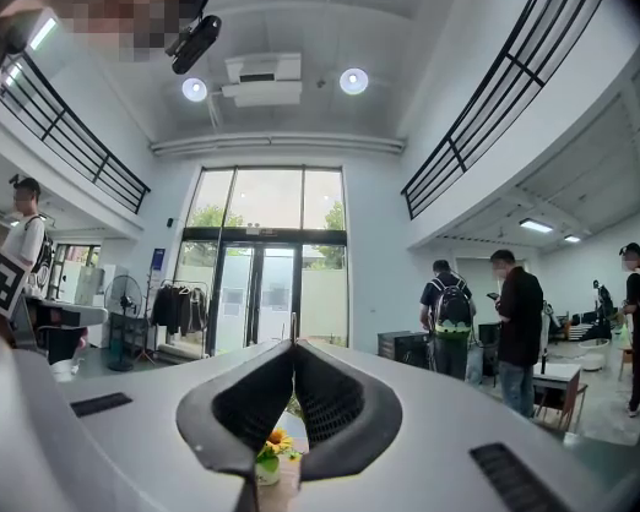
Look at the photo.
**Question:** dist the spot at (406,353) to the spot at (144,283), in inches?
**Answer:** Around 176.1 in.

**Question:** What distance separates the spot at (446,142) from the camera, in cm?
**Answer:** About 237.2 cm from the camera.

